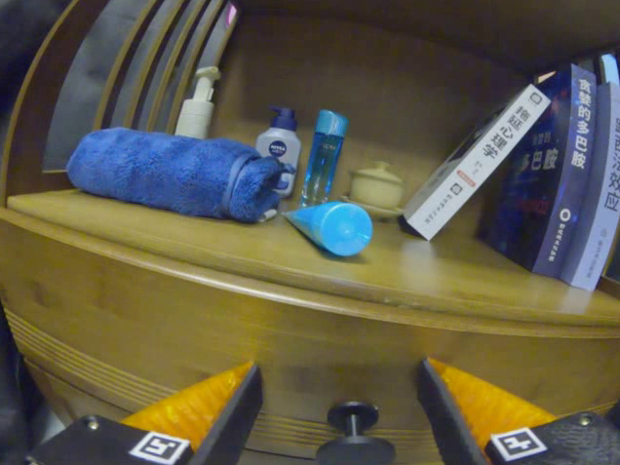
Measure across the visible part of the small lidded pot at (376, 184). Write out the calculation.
Physical size: about 6.2 cm
Edges: (351, 180), (402, 188)
Size in pixels = sqrt((402 - 351)^2 + (188 - 180)^2) = 52 px
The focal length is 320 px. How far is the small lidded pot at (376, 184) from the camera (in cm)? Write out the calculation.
Distance = focal length * physical size / size in pixels = 320 * 6.2 / 52 = 38.2 cm
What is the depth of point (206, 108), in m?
0.35
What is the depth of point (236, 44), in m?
0.41
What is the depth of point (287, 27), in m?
0.40
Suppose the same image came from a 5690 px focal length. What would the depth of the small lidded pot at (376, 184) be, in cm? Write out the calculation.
Distance = focal length * physical size / size in pixels = 5690 * 6.2 / 52 = 678.4 cm
